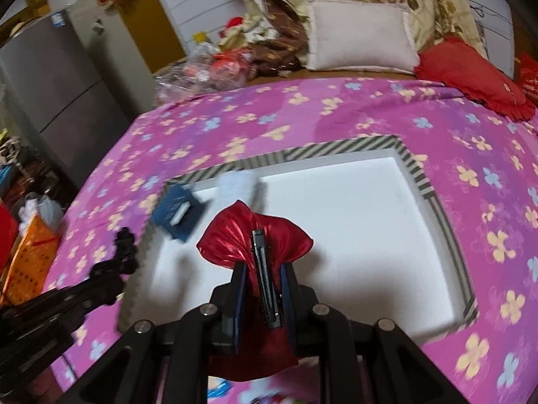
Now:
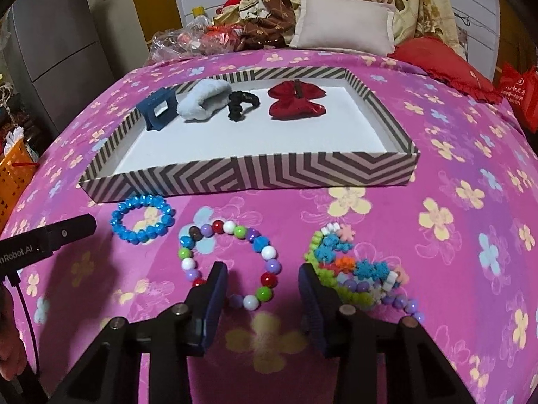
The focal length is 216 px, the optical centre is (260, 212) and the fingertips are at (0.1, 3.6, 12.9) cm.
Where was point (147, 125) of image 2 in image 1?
[169, 235]
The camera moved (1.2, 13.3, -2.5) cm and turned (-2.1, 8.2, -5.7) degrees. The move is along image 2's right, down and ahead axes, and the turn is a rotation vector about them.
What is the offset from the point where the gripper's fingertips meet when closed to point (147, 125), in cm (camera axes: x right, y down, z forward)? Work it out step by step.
In image 1: (169, 235)
Lens distortion: too large to triangulate
Depth ≈ 26.6 cm
Right of the camera ≈ -16.5 cm
Down from the camera ≈ -12.7 cm
Offset = (right, down, depth) - fingertips = (-16.5, -12.7, 26.6) - (0.1, 3.6, 12.9) = (-16.6, -16.3, 13.7) cm
Would the fingertips close on that exact spot? no
